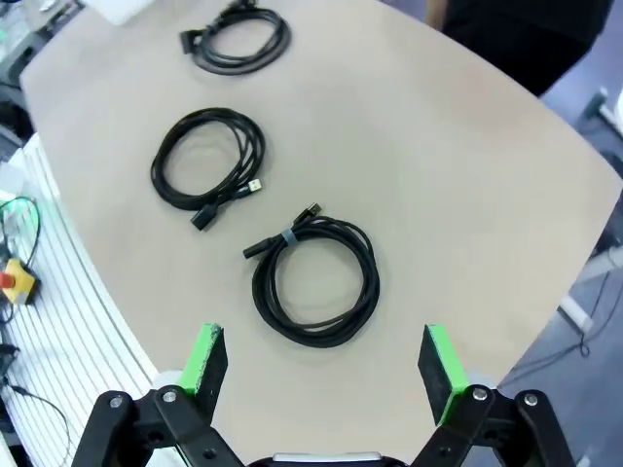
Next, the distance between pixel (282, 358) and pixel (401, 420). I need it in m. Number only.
0.139
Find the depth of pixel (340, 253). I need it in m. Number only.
0.374
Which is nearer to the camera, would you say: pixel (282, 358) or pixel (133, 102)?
pixel (282, 358)
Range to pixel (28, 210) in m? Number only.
0.679
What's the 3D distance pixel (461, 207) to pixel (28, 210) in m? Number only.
0.939
